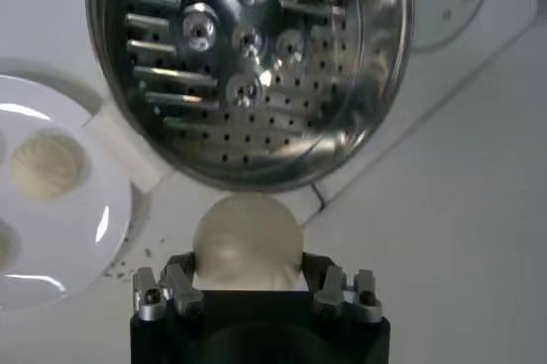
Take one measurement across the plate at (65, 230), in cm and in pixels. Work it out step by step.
Physical span ~ 31.7 cm
Edges: (21, 79), (21, 307)
Span in the image = 307 - 79 = 228 px
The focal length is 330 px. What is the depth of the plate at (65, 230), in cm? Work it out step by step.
Depth = focal length * physical span / span in the image = 330 * 31.7 / 228 = 45.9 cm
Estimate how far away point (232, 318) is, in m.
0.143
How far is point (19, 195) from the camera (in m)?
0.442
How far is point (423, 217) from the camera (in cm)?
66.3
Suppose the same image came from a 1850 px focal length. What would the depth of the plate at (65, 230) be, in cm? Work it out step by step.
Depth = focal length * physical span / span in the image = 1850 * 31.7 / 228 = 257.2 cm
